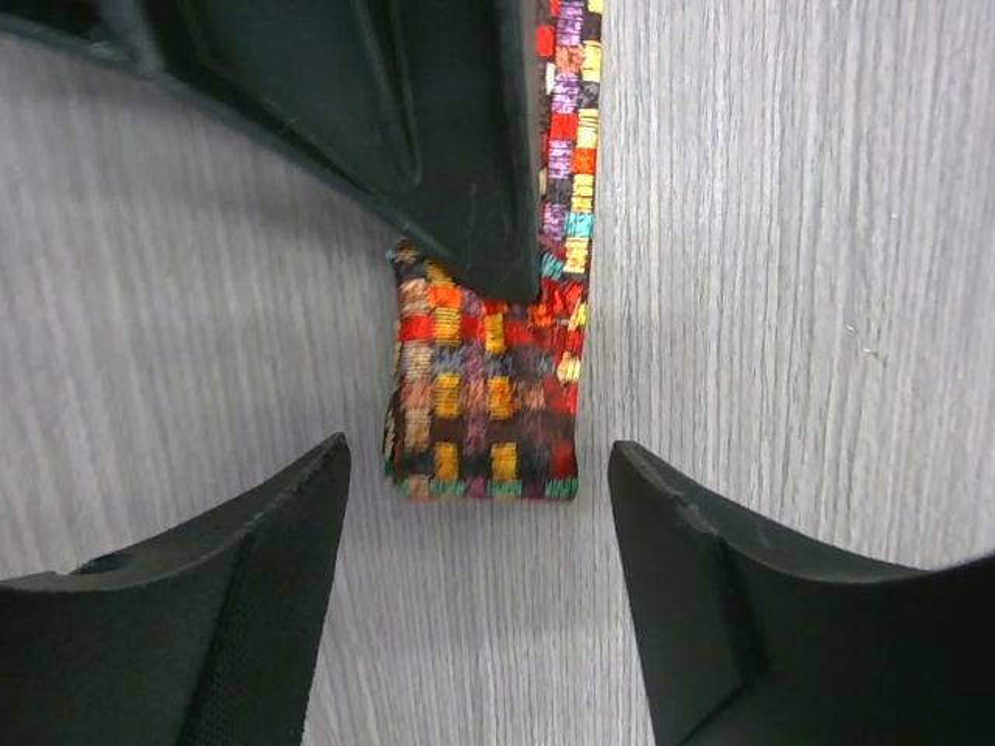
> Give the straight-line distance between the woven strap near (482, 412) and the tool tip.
Roughly 12 millimeters.
